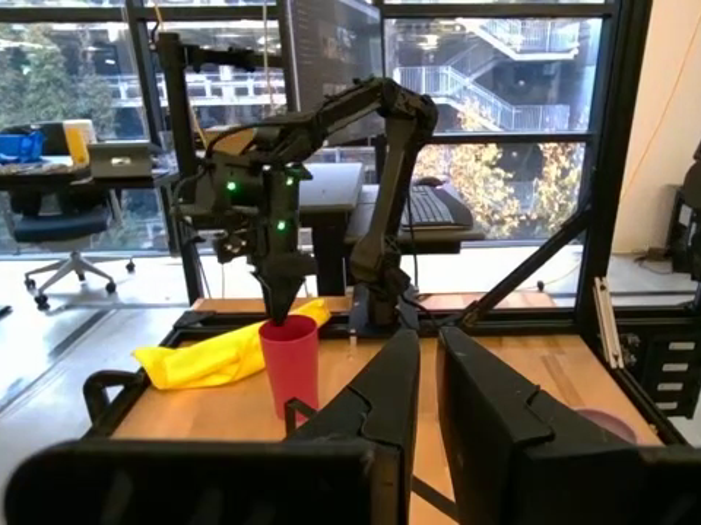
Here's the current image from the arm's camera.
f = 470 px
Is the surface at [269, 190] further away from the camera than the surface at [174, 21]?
nope

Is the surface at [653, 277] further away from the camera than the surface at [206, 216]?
yep

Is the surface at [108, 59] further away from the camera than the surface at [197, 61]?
yep

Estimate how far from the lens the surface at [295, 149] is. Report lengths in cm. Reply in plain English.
The distance between the camera and the surface at [295, 149] comes out to 60.4 centimetres.

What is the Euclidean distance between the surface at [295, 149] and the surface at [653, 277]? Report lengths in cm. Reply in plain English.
Straight-line distance, the surface at [295, 149] to the surface at [653, 277]: 334.9 centimetres.

